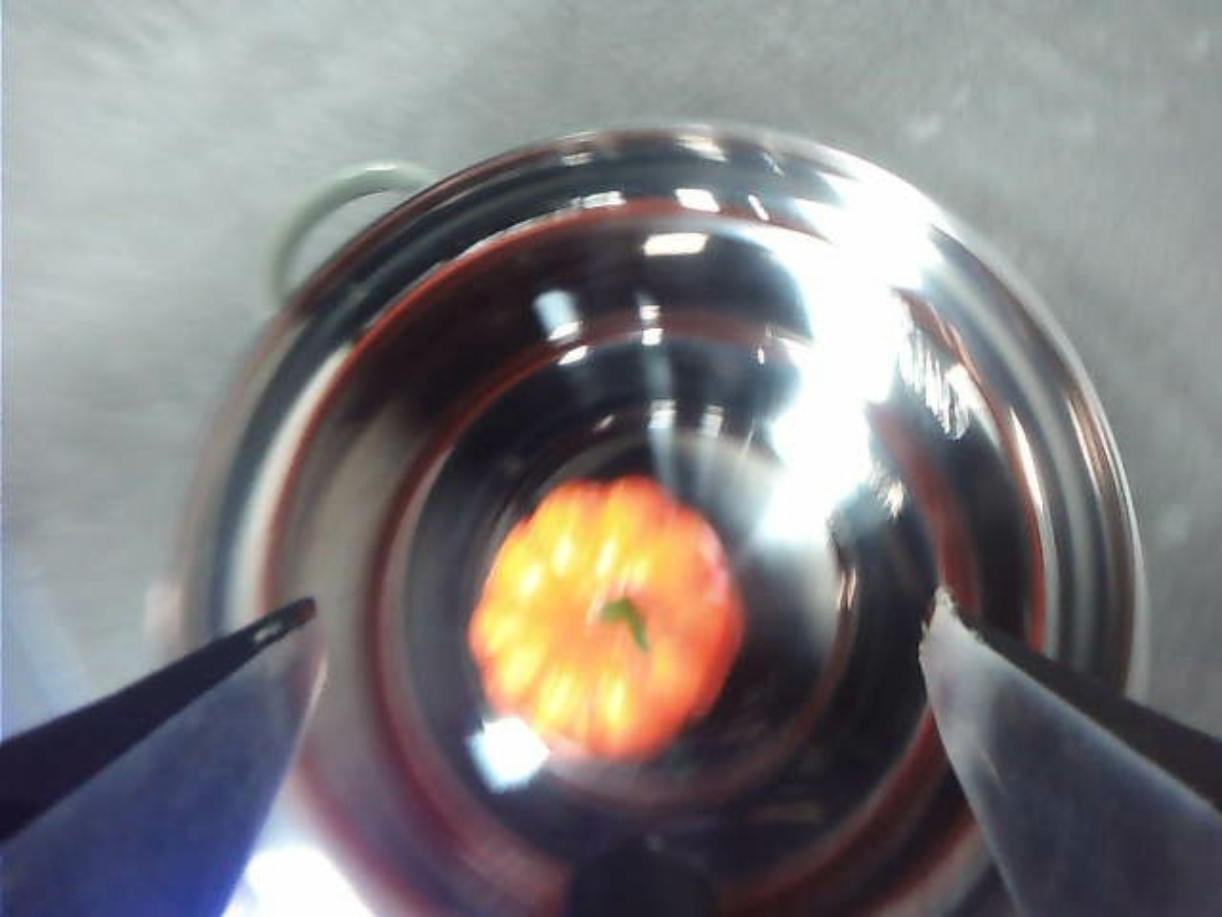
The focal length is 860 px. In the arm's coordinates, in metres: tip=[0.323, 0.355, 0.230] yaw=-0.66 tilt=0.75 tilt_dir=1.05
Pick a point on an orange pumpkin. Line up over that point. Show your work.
Orange pumpkin: at (604, 635)
Spot straight below the gripper: (668, 694)
Error right in the image ≈ -0.018 m
Error up in the image ≈ 0.015 m
Image right, in the arm's axes = (cos(yaw), sin(yaw)) = (cos(-0.66), sin(-0.66)) = (0.790, -0.613)
Image up, in the arm's axes = (-sin(yaw), cos(yaw)) = (0.613, 0.790)
Move = error right · image right + error up · image up = -0.018 · (0.790, -0.613) + 0.015 · (0.613, 0.790) = (-0.005, 0.023) m
New position = tip + move = (0.323, 0.355) + (-0.005, 0.023) = (0.318, 0.378) m
Length of the move = √((-0.005)² + 0.023²) = 0.024 m
Lined up before the move (within 0.02 m)? 0.024 ≥ 0.02, so no
